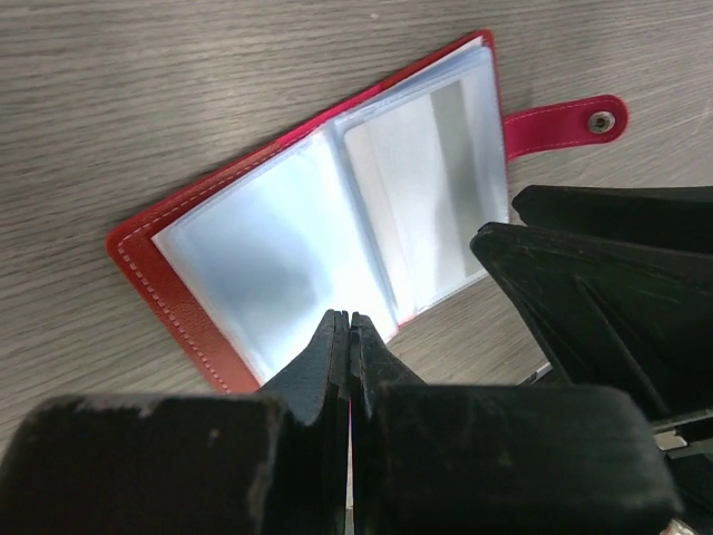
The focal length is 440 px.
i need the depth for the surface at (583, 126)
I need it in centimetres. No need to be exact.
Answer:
19 centimetres
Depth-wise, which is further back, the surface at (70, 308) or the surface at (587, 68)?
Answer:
the surface at (587, 68)
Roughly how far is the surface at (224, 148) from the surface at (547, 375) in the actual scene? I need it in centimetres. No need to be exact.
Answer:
30 centimetres
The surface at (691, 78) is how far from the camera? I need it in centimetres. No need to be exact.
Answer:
30 centimetres
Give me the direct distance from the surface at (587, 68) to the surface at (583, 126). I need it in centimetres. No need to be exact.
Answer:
6 centimetres
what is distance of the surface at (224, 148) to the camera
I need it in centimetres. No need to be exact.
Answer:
13 centimetres
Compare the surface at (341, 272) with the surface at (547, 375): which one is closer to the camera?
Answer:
the surface at (341, 272)
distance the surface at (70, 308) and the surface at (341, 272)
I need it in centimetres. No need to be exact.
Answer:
9 centimetres
